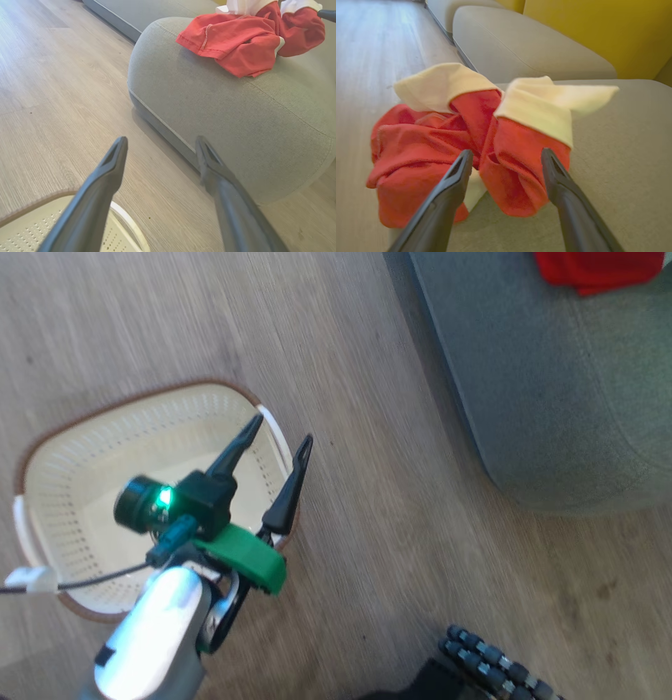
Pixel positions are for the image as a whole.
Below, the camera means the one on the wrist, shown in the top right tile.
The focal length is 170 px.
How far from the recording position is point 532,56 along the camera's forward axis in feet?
2.319

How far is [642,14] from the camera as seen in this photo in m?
0.827

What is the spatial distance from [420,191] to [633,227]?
0.896 ft

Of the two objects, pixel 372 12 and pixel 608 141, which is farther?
pixel 372 12

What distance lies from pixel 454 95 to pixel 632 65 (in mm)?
1093

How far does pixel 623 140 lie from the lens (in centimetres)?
36.8

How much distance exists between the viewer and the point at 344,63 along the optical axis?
1.077m

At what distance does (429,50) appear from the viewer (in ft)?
4.691

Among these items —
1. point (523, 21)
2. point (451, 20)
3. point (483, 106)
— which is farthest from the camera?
point (451, 20)

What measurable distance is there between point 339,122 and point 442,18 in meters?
1.390

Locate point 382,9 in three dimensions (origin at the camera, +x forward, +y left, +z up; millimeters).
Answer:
(2163, 1556, 1496)

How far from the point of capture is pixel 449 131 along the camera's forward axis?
18.5 centimetres

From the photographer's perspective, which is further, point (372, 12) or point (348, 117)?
point (372, 12)

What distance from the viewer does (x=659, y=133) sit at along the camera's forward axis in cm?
42.0

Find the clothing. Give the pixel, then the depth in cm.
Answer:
(421, 151), 17.5 cm

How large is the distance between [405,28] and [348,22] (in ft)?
1.701

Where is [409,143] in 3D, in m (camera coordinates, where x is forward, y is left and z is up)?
(0.185, 0.100, -0.019)

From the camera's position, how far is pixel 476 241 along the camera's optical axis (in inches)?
7.30
